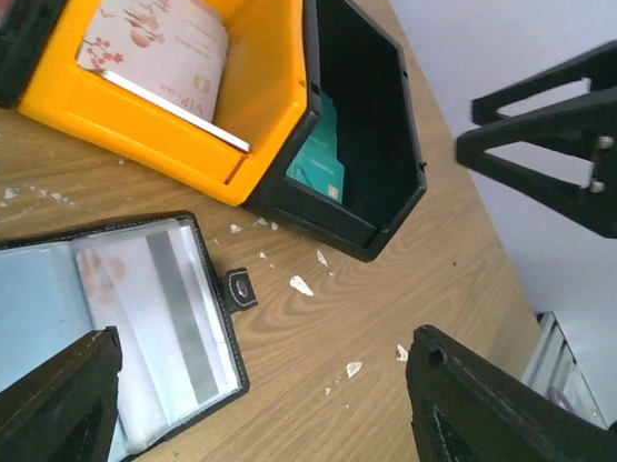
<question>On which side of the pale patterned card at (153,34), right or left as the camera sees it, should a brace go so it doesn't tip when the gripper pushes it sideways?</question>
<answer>Left</answer>
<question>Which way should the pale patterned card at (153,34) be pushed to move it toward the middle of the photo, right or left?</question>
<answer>Right</answer>
